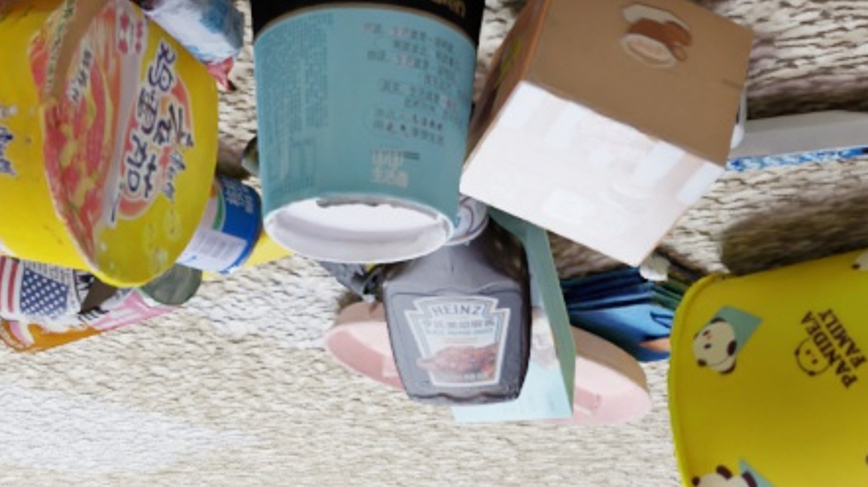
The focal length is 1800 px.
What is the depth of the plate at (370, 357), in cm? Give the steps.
Opposite edges: (325, 332), (651, 398)
Actual size ≈ 22.7 cm
Apparent size = √((651 − 325)² + (398 − 332)²) = 333 px
Depth = focal length × actual size ÷ apparent size = 1800 × 22.7 ÷ 333 = 122.7 cm
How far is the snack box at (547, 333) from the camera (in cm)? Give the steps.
Opposite edges: (524, 219), (484, 423)
Actual size ≈ 12.1 cm
Apparent size = √((524 − 484)² + (423 − 219)²) = 208 px
Depth = focal length × actual size ÷ apparent size = 1800 × 12.1 ÷ 208 = 104.7 cm
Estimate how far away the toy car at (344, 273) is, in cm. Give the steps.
Opposite edges: (240, 156), (381, 295)
Actual size ≈ 10.6 cm
Apparent size = √((381 − 240)² + (295 − 156)²) = 198 px
Depth = focal length × actual size ÷ apparent size = 1800 × 10.6 ÷ 198 = 96.4 cm
